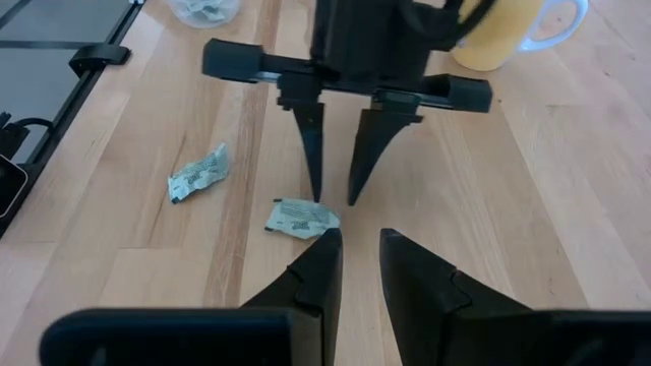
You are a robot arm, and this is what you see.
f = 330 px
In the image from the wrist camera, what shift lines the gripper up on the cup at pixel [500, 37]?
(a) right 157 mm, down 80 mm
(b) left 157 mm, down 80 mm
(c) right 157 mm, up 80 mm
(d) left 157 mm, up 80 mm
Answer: (c)
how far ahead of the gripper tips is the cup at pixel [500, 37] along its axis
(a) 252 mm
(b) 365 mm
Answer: (a)
